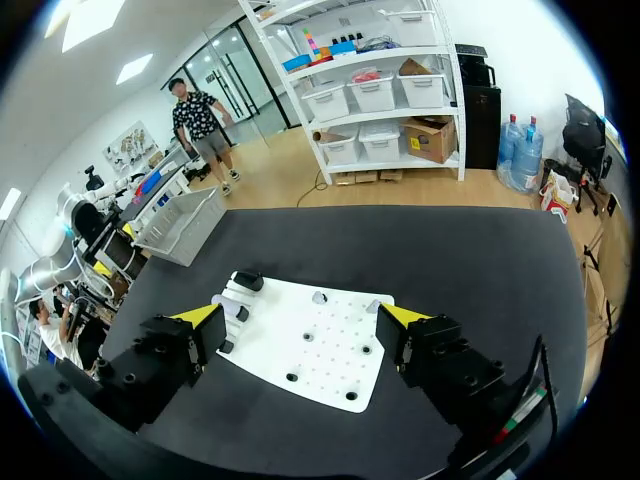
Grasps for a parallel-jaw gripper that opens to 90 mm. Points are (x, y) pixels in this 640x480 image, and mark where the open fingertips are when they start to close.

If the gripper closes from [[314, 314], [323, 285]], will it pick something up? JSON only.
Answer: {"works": true}

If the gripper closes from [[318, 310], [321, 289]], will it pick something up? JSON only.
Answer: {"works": true}

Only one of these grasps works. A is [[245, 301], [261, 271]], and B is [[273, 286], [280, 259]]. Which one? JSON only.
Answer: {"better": "A", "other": "slips"}

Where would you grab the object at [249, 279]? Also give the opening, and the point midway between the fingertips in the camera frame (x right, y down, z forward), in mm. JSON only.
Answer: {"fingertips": [[236, 285], [273, 285]], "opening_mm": 80, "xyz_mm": [-94, 91, 354]}

